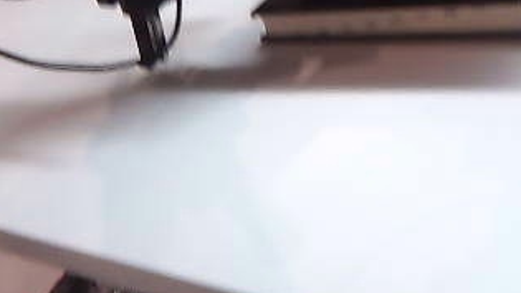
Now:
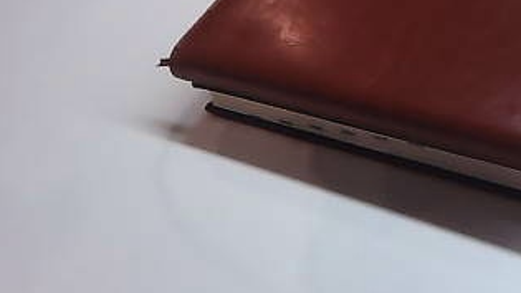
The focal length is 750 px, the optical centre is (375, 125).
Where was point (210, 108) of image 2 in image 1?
[267, 41]
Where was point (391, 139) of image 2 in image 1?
[404, 16]
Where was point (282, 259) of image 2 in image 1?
[323, 107]
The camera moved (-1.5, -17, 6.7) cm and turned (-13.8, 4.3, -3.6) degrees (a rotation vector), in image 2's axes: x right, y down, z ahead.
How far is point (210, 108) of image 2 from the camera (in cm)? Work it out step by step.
Same point in image 1: (267, 41)
Lens distortion: small
Corrected for the turn = (267, 41) rotated by (13.8, -4.3, 3.6) degrees = (212, -163)
Shift in y = -163 − 108 = -271 px
Pixels from centre = -163 − 125 = -288 px
Depth = (focal length × move down − pixels from centre × move ahead) ÷ shift = (750 × (-17) − (-288) × 6.7) ÷ (-271) = (-12750 − (-1929.6)) ÷ (-271) = -10820.4 ÷ (-271) = 39.9 cm
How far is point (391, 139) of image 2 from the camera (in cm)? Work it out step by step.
Same point in image 1: (404, 16)
Lens distortion: small
Corrected for the turn = (404, 16) rotated by (13.8, -4.3, 3.6) degrees = (361, -179)
Shift in y = -179 − 139 = -318 px
Pixels from centre = -179 − 125 = -304 px
Depth = (focal length × move down − pixels from centre × move ahead) ÷ shift = (750 × (-17) − (-304) × 6.7) ÷ (-318) = (-12750 − (-2036.8)) ÷ (-318) = -10713.2 ÷ (-318) = 33.7 cm
